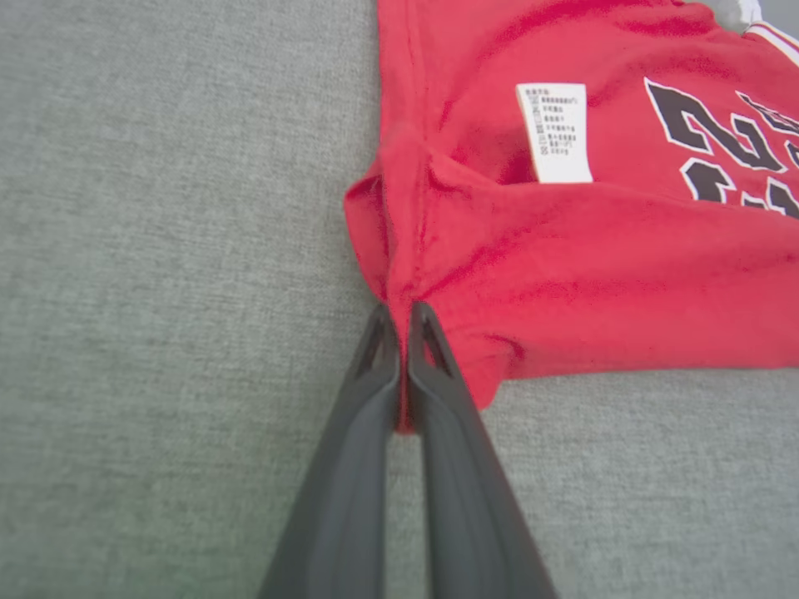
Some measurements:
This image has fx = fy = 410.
The camera sees the label at [554, 132] at a depth of 0.14 m.
At full length, the label at [554, 132] measures close to 0.04 m.
The distance from the camera to the garment at [632, 266] is 0.14 m.
distance from the bench at [91, 291] to the garment at [632, 266] is roughly 0.16 m
